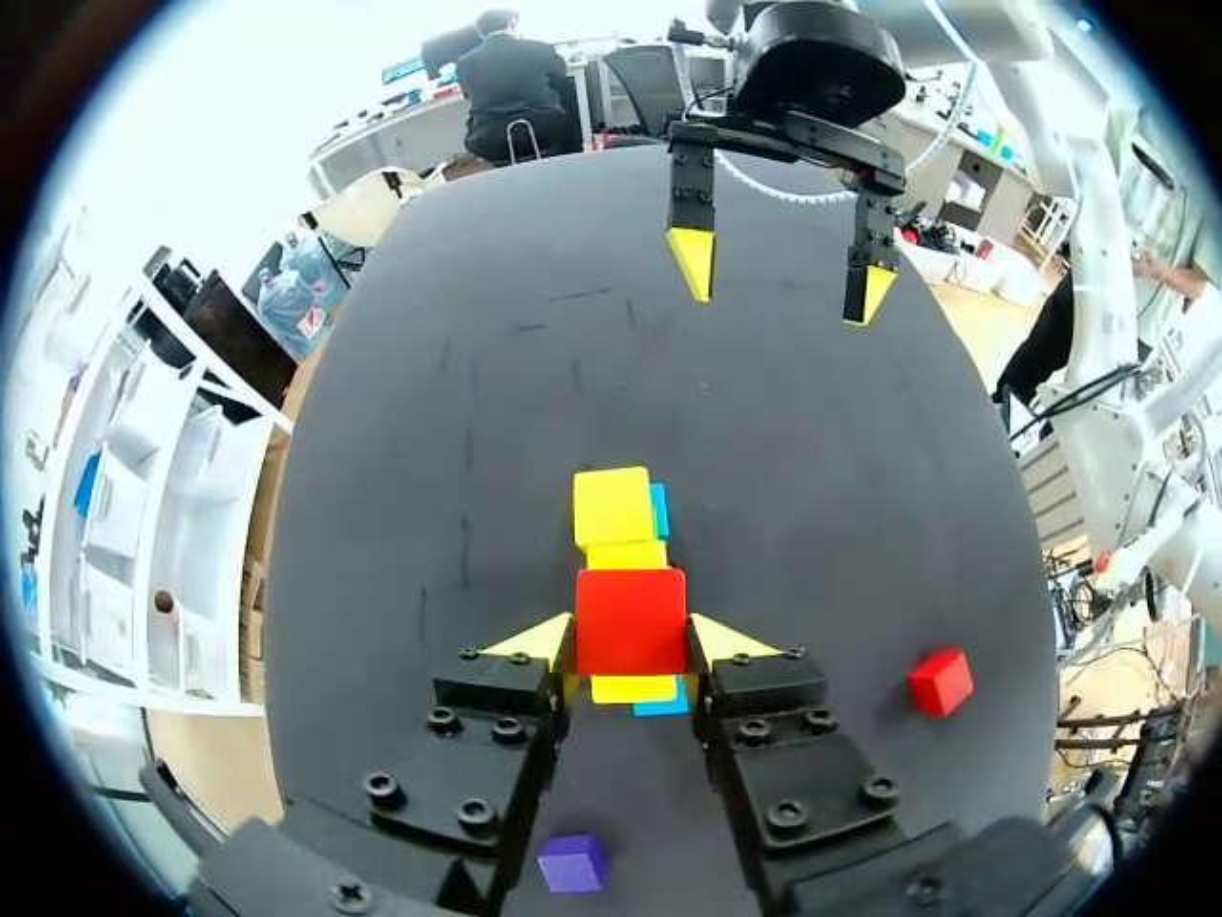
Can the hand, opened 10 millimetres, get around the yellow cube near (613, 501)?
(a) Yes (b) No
b
